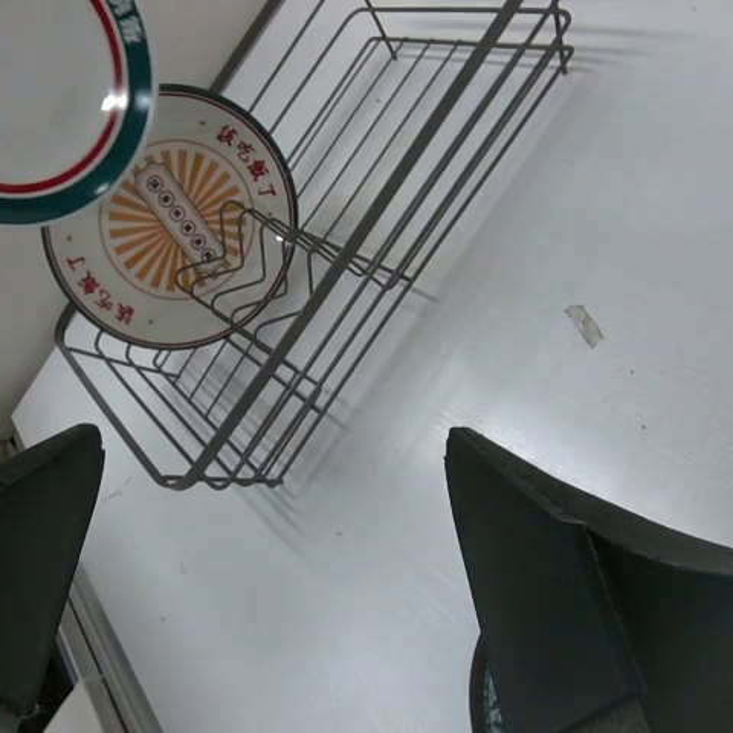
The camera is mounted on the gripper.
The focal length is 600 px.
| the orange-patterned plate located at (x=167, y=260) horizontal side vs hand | left |
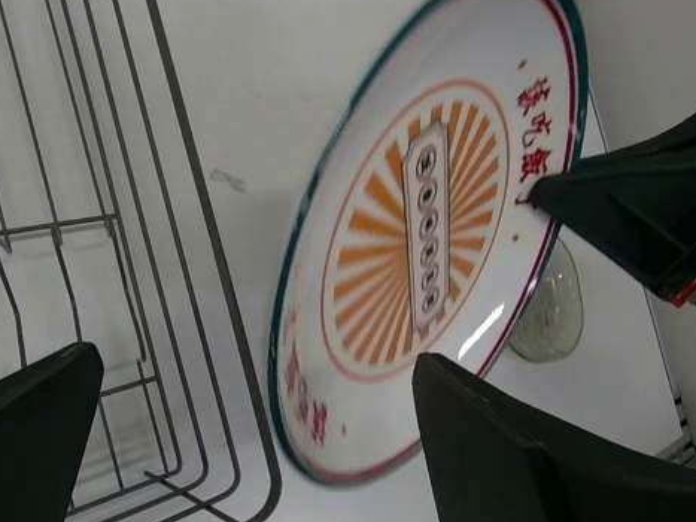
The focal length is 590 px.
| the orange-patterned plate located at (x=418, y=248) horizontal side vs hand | right |
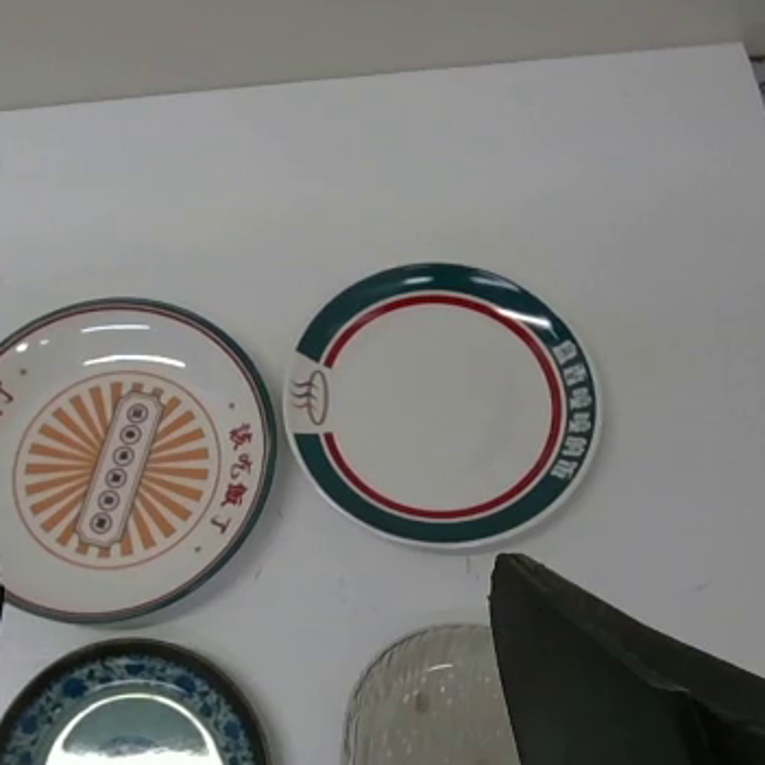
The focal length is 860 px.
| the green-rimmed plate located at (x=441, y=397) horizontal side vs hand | right |
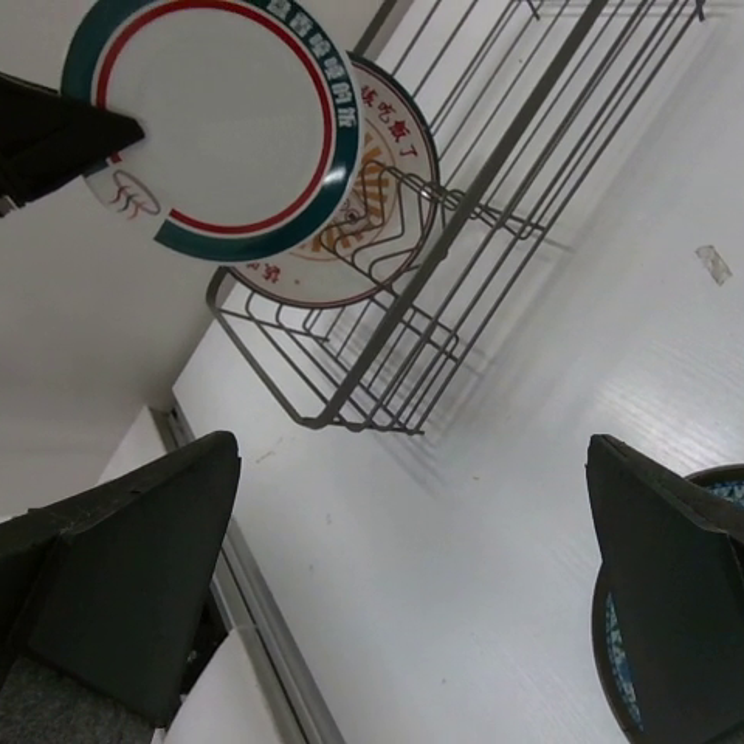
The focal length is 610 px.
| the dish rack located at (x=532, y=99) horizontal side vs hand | right |
